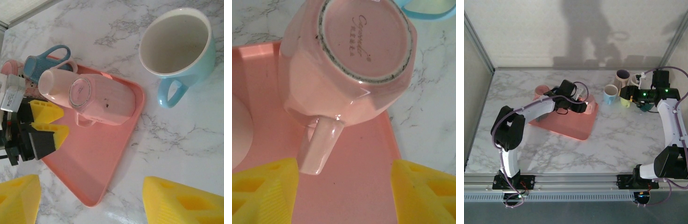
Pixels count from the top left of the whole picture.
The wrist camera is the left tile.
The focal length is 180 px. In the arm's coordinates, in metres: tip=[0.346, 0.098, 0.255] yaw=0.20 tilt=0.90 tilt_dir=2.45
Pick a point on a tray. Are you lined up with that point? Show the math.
Tray: at (95, 163)
Spot straight below the gripper: (191, 165)
Offset right in the picture ≈ -0.184 m
Offset up in the picture ≈ -0.001 m
Picture right, in the arm's axes = (cos(yaw), sin(yaw)) = (cos(0.20), sin(0.20)) = (0.980, 0.199)
Picture up, in the arm's axes = (-sin(yaw), cos(yaw)) = (-0.199, 0.980)
Move = offset right × picture right + offset up × picture up = -0.184 × (0.980, 0.199) + (-0.001) × (-0.199, 0.980) = (-0.180, -0.038) m
Goal = tip + move = (0.346, 0.098) + (-0.180, -0.038) = (0.166, 0.060) m
Distance to move = √((-0.180)² + (-0.038)²) = 0.184 m
Lined up (within 0.02 m)? 0.184 ≥ 0.02, so no
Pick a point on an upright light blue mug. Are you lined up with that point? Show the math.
Upright light blue mug: at (177, 46)
Spot straight below the gripper: (191, 165)
Offset right in the picture ≈ 0.009 m (measured in the arm's xy plane; from this camera angle, the point appears left of the landing spot)
Offset up in the picture ≈ 0.172 m
Picture right, in the arm's axes = (cos(yaw), sin(yaw)) = (cos(0.20), sin(0.20)) = (0.980, 0.199)
Picture up, in the arm's axes = (-sin(yaw), cos(yaw)) = (-0.199, 0.980)
Move = offset right × picture right + offset up × picture up = 0.009 × (0.980, 0.199) + 0.172 × (-0.199, 0.980) = (-0.025, 0.170) m
Goal = tip + move = (0.346, 0.098) + (-0.025, 0.170) = (0.321, 0.268) m
Distance to move = √((-0.025)² + 0.170²) = 0.172 m
Lined up (within 0.02 m)? 0.172 ≥ 0.02, so no
